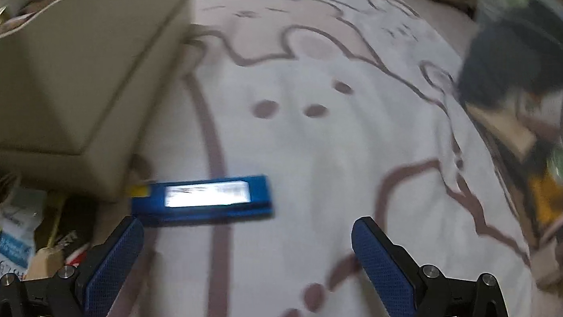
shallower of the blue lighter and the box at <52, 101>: box
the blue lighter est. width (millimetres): 24
